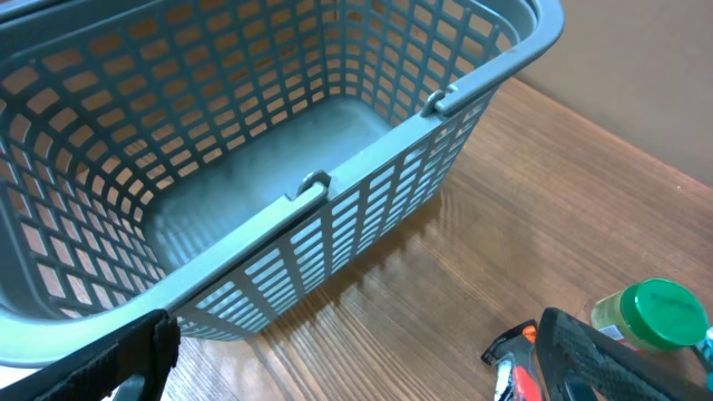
Let me know the depth of the basket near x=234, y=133. Measure in m.
approx. 0.489 m

does the jar fall within 0.2 m of gripper tips
no

Exercise: find the lateral displacement from the fingertips to the basket. Measure in m.
0.167 m left

